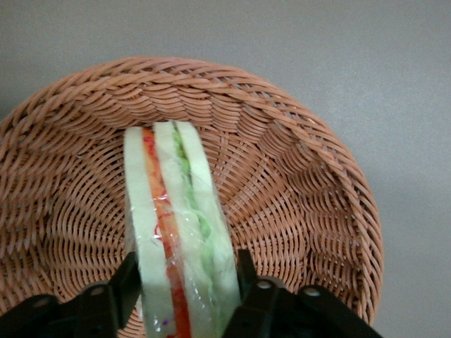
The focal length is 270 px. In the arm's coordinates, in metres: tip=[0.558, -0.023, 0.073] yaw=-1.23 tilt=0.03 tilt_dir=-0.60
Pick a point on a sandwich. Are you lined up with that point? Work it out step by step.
Sandwich: pixel (180, 232)
Spot straight below the gripper: (207, 260)
Error right in the image ≈ -0.011 m
Error up in the image ≈ 0.027 m
Image right, in the arm's axes = (cos(yaw), sin(yaw)) = (cos(-1.23), sin(-1.23)) = (0.334, -0.942)
Image up, in the arm's axes = (-sin(yaw), cos(yaw)) = (0.942, 0.334)
Move = error right × image right + error up × image up = -0.011 × (0.334, -0.942) + 0.027 × (0.942, 0.334) = (0.022, 0.019) m
Goal = tip + move = (0.558, -0.023) + (0.022, 0.019) = (0.580, -0.004) m
Distance to move = √(0.022² + 0.019²) = 0.029 m
Lined up (within 0.02 m)? 0.029 ≥ 0.02, so no
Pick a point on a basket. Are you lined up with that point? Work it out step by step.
Basket: pixel (310, 182)
Spot straight below the gripper: (207, 260)
Error right in the image ≈ 0.074 m
Error up in the image ≈ 0.039 m
Image right, in the arm's axes = (cos(yaw), sin(yaw)) = (cos(-1.23), sin(-1.23)) = (0.334, -0.942)
Image up, in the arm's axes = (-sin(yaw), cos(yaw)) = (0.942, 0.334)
Move = error right × image right + error up × image up = 0.074 × (0.334, -0.942) + 0.039 × (0.942, 0.334) = (0.061, -0.057) m
Goal = tip + move = (0.558, -0.023) + (0.061, -0.057) = (0.619, -0.080) m
Distance to move = √(0.061² + (-0.057)²) = 0.083 m
Lined up (within 0.02 m)? 0.083 ≥ 0.02, so no
